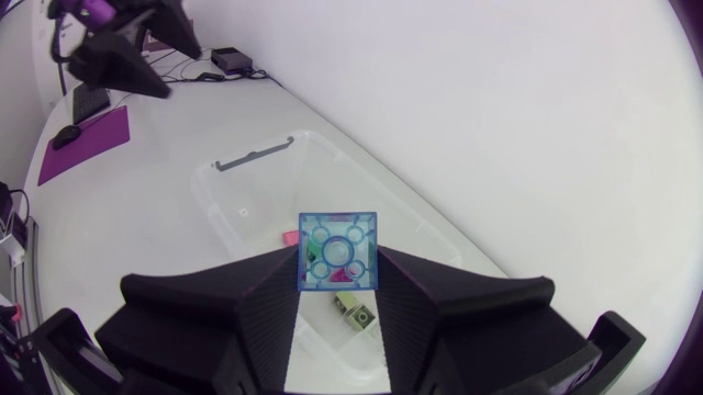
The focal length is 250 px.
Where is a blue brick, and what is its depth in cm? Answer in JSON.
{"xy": [337, 251], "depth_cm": 9.8}
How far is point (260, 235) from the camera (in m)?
0.412
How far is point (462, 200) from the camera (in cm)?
52.4
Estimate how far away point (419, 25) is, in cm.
44.4
